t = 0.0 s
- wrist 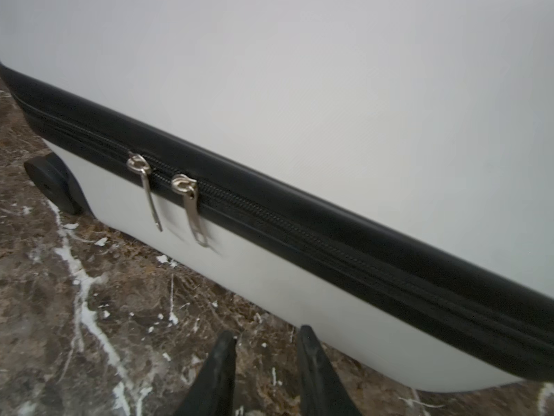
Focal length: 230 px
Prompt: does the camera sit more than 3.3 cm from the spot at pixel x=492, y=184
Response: Yes

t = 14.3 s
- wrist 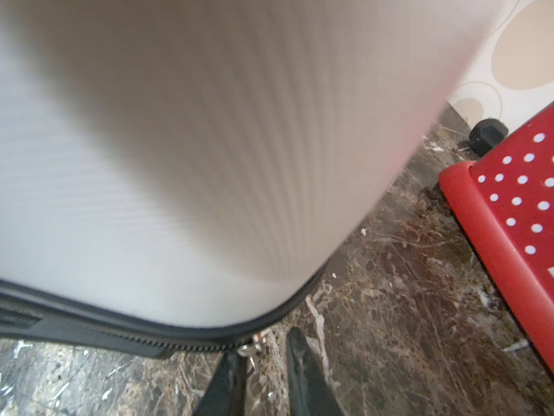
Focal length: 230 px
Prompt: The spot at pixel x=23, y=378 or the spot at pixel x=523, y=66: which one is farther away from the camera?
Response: The spot at pixel x=523, y=66 sits farther back.

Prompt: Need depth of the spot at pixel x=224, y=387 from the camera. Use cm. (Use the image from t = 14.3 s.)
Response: 6.6 cm, roughly.

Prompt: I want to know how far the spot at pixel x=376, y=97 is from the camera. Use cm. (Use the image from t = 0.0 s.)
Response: It's roughly 7.7 cm from the lens.

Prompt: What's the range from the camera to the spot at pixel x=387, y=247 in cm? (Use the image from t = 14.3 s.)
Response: I'd say 23.3 cm.

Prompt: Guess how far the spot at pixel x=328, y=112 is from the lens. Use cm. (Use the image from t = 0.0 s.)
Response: Approximately 8.2 cm.

